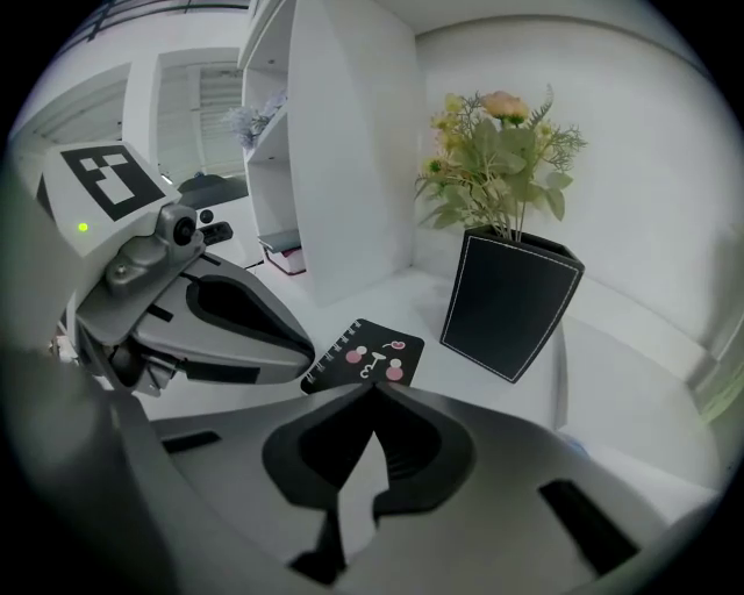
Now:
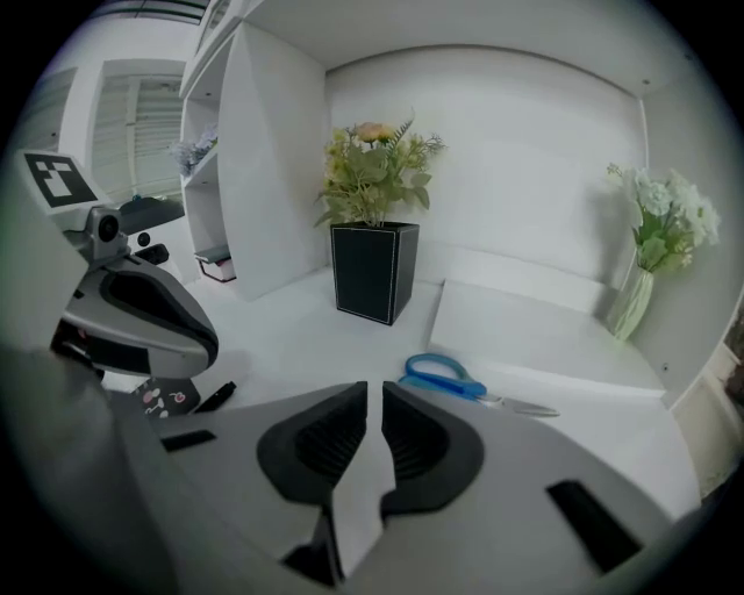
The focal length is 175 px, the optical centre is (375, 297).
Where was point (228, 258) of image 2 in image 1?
[298, 248]
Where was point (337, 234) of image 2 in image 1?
[474, 245]
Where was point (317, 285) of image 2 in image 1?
[407, 296]
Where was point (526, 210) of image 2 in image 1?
out of view
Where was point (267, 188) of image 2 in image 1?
[355, 166]
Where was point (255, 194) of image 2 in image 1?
[339, 172]
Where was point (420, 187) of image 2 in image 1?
[556, 191]
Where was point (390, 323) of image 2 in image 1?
[514, 381]
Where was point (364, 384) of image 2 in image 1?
on the gripper
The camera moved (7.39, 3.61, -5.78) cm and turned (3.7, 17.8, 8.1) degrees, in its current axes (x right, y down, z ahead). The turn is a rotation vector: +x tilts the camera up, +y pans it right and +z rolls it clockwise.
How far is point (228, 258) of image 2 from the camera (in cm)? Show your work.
In image 1: (298, 248)
Lens distortion: too large to triangulate
Depth ≈ 29.7 cm
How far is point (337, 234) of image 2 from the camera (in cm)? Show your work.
In image 1: (474, 245)
Lens distortion: too large to triangulate
Depth ≈ 19.6 cm
